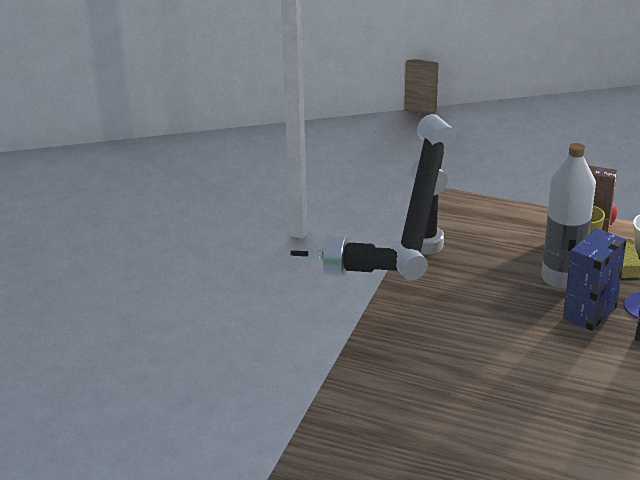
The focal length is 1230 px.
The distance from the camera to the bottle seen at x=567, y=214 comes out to 2.44 m.
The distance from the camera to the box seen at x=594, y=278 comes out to 2.36 m.
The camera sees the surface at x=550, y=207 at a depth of 2.47 m.
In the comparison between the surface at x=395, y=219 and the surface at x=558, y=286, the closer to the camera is the surface at x=558, y=286.
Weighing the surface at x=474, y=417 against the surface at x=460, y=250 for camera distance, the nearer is the surface at x=474, y=417.
